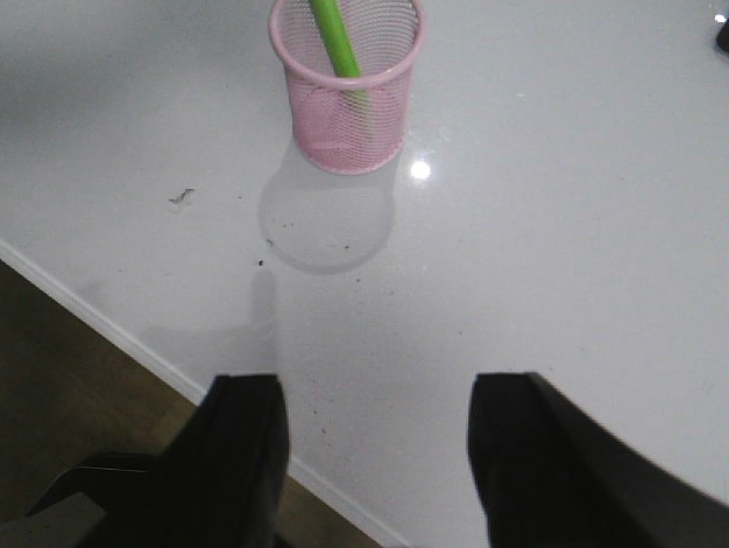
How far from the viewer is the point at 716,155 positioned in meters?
0.416

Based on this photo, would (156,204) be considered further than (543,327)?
Yes

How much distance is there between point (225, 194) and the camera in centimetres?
39.5

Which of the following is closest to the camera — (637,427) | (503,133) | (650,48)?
(637,427)

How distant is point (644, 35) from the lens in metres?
0.458

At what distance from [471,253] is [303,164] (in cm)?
13.3

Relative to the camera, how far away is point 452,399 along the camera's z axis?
34.5 centimetres

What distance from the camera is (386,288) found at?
371 mm

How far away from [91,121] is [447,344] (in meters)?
0.298

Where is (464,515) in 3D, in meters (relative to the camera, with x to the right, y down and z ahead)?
(0.055, 0.133, 0.321)

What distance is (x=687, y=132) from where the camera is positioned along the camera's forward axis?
1.388ft

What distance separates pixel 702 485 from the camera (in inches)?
12.98

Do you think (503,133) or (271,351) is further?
(503,133)

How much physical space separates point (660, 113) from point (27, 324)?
41.28 inches

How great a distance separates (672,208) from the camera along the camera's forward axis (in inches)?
15.67

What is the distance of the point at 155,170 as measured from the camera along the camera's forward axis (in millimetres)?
401

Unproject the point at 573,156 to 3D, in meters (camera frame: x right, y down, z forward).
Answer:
(0.150, -0.084, 0.413)

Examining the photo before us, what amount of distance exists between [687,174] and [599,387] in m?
0.174

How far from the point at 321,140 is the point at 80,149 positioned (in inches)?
6.90

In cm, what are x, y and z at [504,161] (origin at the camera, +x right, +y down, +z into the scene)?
(10.0, -8.0, 41.0)

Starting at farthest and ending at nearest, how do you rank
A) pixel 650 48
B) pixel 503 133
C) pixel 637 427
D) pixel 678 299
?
pixel 650 48, pixel 503 133, pixel 678 299, pixel 637 427

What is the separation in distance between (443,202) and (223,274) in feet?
0.513
